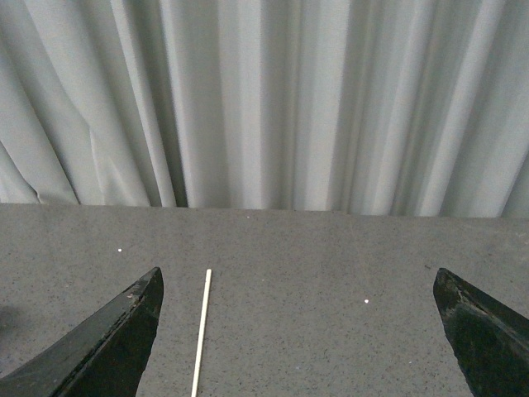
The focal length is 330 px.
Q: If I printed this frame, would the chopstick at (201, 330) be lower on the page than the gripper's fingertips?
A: yes
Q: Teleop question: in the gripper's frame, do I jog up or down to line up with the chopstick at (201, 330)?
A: down
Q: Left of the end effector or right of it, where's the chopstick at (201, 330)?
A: left
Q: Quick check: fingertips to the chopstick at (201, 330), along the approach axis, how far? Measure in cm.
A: 20.5 centimetres
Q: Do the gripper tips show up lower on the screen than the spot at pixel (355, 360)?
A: no
